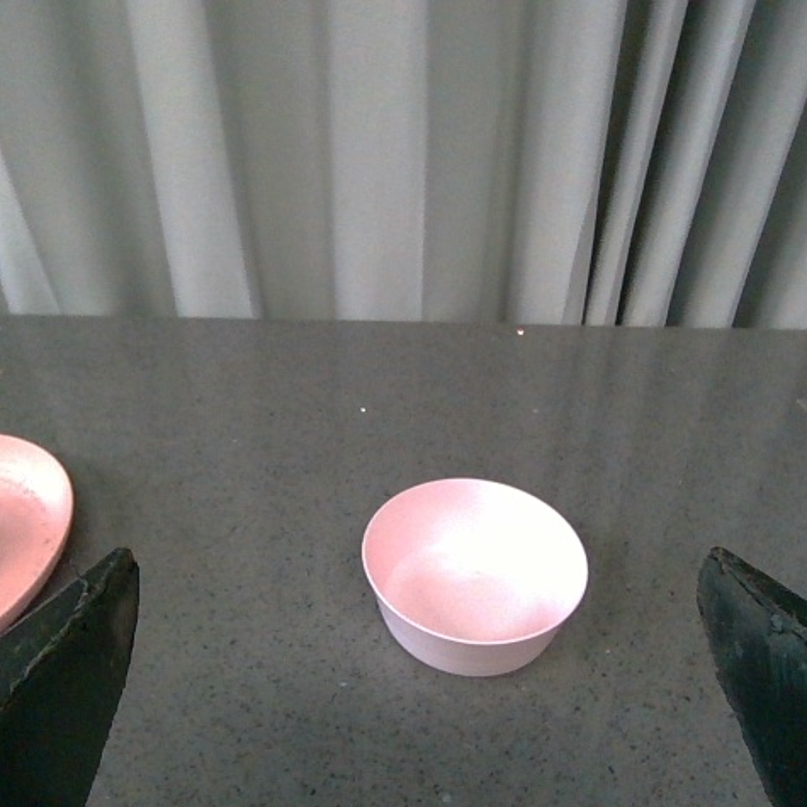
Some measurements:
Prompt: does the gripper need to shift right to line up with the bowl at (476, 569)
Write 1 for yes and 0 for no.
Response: 1

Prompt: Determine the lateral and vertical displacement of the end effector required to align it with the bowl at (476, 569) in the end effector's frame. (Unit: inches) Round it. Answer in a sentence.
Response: The alignment correction needed for the bowl at (476, 569) in the end effector's frame is 2 inches to the right and 9 inches down.

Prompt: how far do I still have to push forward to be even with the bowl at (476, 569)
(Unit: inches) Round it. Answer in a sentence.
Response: Measured along the approach axis, the fingertips are short of the bowl at (476, 569) by 10 inches.

